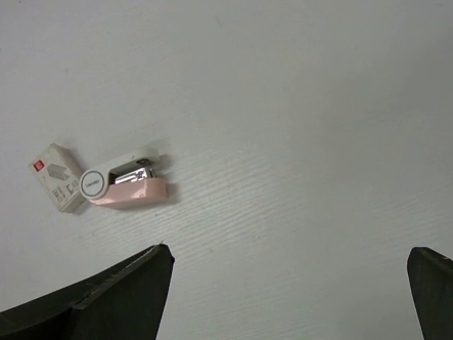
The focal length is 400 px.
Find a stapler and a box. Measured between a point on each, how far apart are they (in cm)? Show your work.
Stapler: at (125, 182), depth ≈ 31.6 cm
Box: at (55, 169), depth ≈ 34.0 cm
Gap in the image plane ≈ 7.1 cm
Depth gap = 34.0 − 31.6 = 2.4 cm
Straight-line distance = √(gap in the image plane² + depth gap²) = √(7.1² + 2.4²) = 7.5 cm
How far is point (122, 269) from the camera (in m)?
0.115
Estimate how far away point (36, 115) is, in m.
0.371
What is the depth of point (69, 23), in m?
0.379
